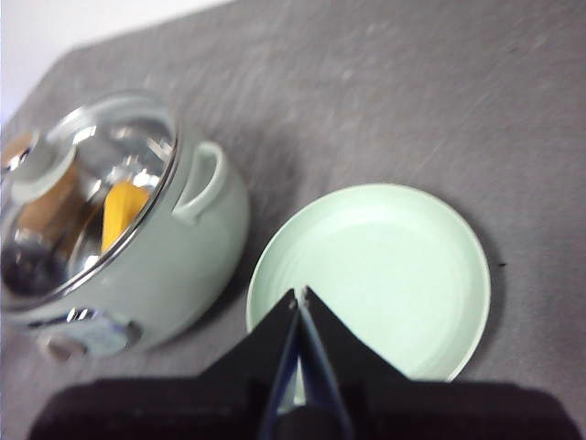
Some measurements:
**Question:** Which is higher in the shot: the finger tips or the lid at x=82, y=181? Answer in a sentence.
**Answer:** In the shot, the lid at x=82, y=181 appears higher than the finger tips.

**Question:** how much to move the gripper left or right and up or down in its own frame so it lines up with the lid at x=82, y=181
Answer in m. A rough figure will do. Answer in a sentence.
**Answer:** The sideways and vertical offset from the gripper's axis to the lid at x=82, y=181 is 0.24 metres to the left and 0.06 metres down.

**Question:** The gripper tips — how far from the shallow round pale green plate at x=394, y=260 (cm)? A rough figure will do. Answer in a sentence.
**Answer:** The straight-line distance between the gripper tips and the shallow round pale green plate at x=394, y=260 is 24 centimetres.

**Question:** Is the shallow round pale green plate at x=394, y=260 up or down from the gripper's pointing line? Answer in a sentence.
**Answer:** For pointing at the shallow round pale green plate at x=394, y=260, the required vertical shift in the tool frame is down.

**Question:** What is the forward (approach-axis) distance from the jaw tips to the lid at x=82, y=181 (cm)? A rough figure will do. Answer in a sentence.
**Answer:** The lid at x=82, y=181 lies ahead of the gripper tips, along the gripper axis, by 34 centimetres.

